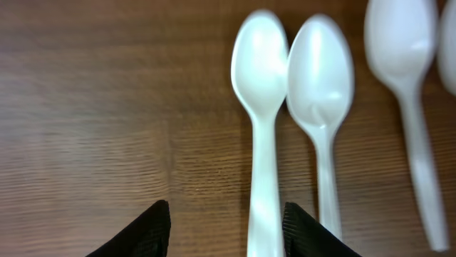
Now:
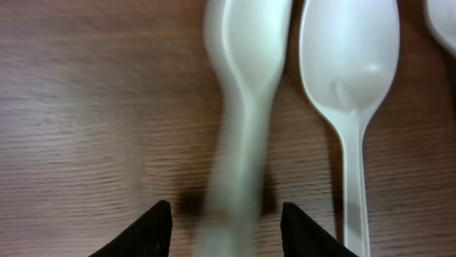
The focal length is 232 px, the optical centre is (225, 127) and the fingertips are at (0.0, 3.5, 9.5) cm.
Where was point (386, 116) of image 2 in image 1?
[349, 130]
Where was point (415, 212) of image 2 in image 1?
[373, 202]
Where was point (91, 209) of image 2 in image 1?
[133, 194]
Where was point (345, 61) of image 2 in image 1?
[317, 91]
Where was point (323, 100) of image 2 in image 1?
[303, 118]
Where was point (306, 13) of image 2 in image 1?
[291, 62]
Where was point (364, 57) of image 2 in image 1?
[330, 89]
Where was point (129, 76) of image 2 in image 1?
[166, 99]
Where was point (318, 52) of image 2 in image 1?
[299, 85]
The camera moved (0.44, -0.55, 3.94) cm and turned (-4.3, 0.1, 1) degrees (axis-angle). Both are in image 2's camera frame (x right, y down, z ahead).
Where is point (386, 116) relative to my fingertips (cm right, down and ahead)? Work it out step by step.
Match in image 1: (349, 130)
Lens distortion: small
With the camera's turn undone = (349, 130) rotated by (4.3, -0.1, -1) degrees = (349, 110)
Disparity in x = 349 - 386 = -37 px
Pixels from centre = 349 - 225 = 124 px
Depth = (focal length * move right - pixels from centre * move ahead) / disparity = (232 * 0.44 - 124 * 3.94) / (-37) = (102.08 - 488.56) / (-37) = -386.48 / (-37) = 10.4 cm
Right of the camera = (x - centre x) * depth / focal length = (386 - 225) * 10.4 / 232 = 7.2 cm
Down from the camera = (y - centre y) * depth / focal length = (116 - 127) * 10.4 / 232 = -0.5 cm
From the fingertips = (right, down, depth) - fingertips = (7.2, -0.5, 10.4) - (0.0, 3.5, 9.5) = (7.2, -4.0, 0.9) cm
Would the fingertips close on that exact spot? no
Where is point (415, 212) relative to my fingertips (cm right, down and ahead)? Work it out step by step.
Match in image 1: (373, 202)
Lens distortion: small
With the camera's turn undone = (373, 202) rotated by (4.3, -0.1, -1) degrees = (371, 181)
Disparity in x = 371 - 415 = -44 px
Pixels from centre = 371 - 225 = 146 px
Depth = (focal length * move right - pixels from centre * move ahead) / disparity = (232 * 0.44 - 146 * 3.94) / (-44) = (102.08 - 575.24) / (-44) = -473.16 / (-44) = 10.8 cm
Right of the camera = (x - centre x) * depth / focal length = (415 - 225) * 10.8 / 232 = 8.8 cm
Down from the camera = (y - centre y) * depth / focal length = (212 - 127) * 10.8 / 232 = 4.0 cm
From the fingertips = (right, down, depth) - fingertips = (8.8, 4.0, 10.8) - (0.0, 3.5, 9.5) = (8.8, 0.5, 1.3) cm
Would the fingertips close on that exact spot? no
